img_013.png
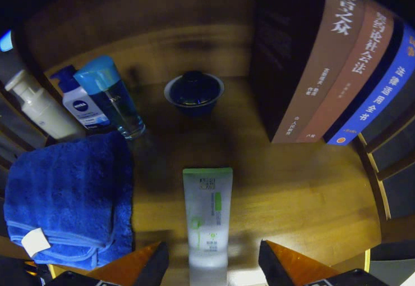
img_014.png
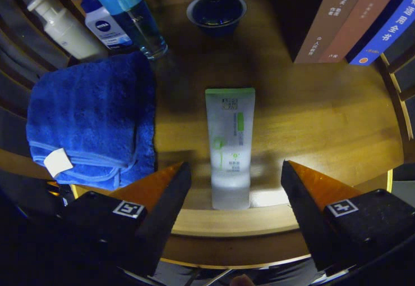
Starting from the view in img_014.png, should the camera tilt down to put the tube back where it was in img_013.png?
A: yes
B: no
B: no
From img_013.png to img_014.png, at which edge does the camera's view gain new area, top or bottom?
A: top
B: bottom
B: bottom
